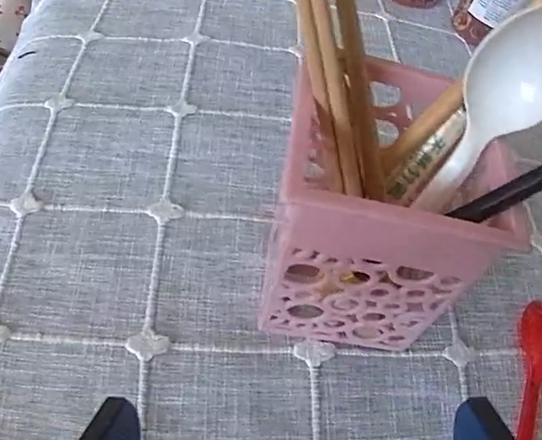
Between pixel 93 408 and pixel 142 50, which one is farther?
pixel 142 50

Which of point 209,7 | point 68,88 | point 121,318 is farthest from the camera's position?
point 209,7

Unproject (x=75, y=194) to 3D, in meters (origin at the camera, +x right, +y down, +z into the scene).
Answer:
(-0.098, -0.014, 0.237)

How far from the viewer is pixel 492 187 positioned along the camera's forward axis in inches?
6.08

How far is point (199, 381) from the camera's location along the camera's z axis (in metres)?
0.194

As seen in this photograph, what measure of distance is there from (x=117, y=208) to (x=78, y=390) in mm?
91

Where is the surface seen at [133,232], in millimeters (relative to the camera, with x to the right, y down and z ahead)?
(-65, 5, 230)

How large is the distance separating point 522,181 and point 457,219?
0.024 metres

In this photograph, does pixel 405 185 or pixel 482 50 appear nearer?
pixel 482 50

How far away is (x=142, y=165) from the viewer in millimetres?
253

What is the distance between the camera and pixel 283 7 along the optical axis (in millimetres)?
360

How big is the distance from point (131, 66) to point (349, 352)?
0.215 metres

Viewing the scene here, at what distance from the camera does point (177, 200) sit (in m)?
0.244

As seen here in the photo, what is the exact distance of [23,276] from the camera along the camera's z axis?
208 mm

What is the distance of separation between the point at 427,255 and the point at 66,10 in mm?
314

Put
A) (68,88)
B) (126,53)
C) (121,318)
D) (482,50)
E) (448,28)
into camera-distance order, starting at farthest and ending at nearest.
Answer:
(448,28), (126,53), (68,88), (121,318), (482,50)

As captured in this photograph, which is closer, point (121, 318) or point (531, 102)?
point (531, 102)

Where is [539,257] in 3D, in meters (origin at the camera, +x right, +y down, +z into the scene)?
(0.157, 0.019, 0.262)

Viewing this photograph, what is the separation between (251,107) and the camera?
28.9 cm

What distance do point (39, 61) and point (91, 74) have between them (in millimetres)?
42

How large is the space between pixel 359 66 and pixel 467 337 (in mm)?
140

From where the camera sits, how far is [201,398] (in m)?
0.190

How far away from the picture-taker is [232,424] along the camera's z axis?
7.32 inches
